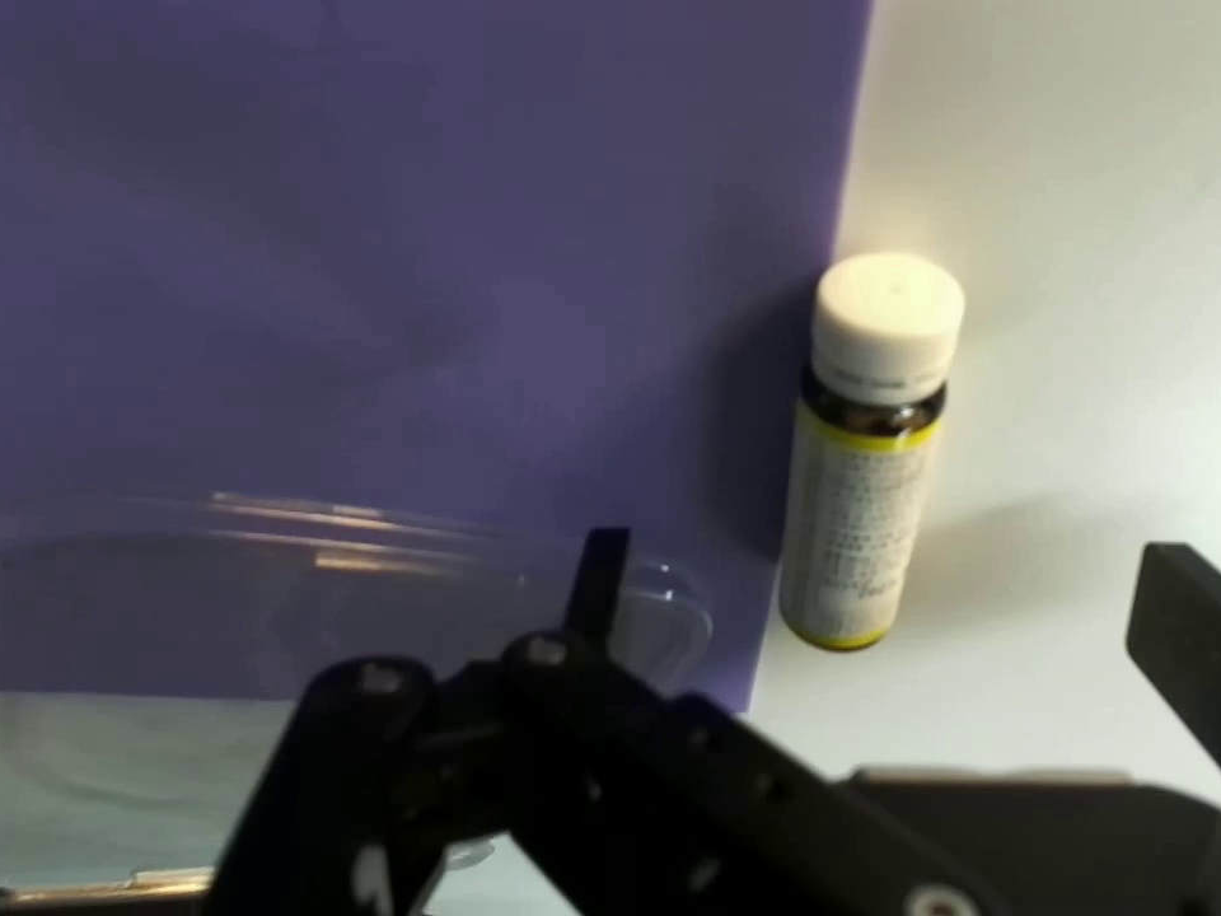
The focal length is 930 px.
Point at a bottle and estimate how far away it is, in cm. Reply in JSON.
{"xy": [890, 303], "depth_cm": 14.2}
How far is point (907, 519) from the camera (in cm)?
16.5
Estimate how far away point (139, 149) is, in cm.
13.6
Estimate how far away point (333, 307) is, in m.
0.156
